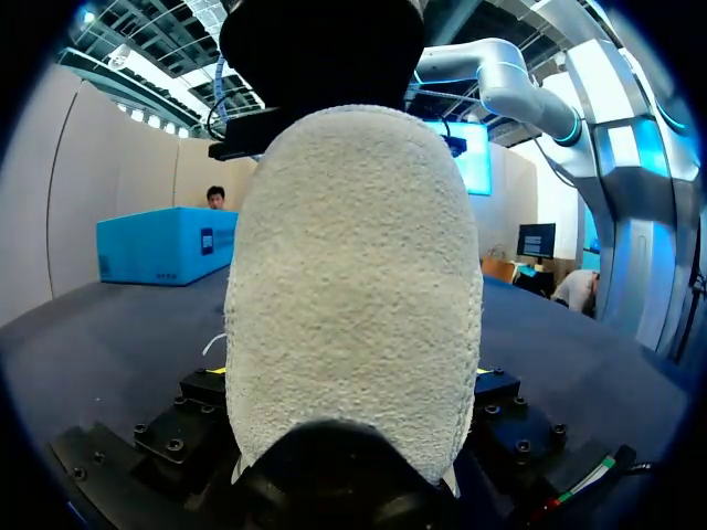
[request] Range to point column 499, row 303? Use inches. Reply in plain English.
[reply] The range from the camera to point column 499, row 303 is 12 in.
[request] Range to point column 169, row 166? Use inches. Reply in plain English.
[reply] The range from the camera to point column 169, row 166 is 64 in.
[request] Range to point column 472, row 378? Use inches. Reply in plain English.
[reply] The range from the camera to point column 472, row 378 is 2 in.
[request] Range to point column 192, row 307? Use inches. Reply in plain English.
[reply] The range from the camera to point column 192, row 307 is 10 in.
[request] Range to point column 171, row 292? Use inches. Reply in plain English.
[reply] The range from the camera to point column 171, row 292 is 12 in.
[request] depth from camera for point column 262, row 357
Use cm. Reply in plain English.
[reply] Point column 262, row 357 appears at a camera distance of 4 cm.
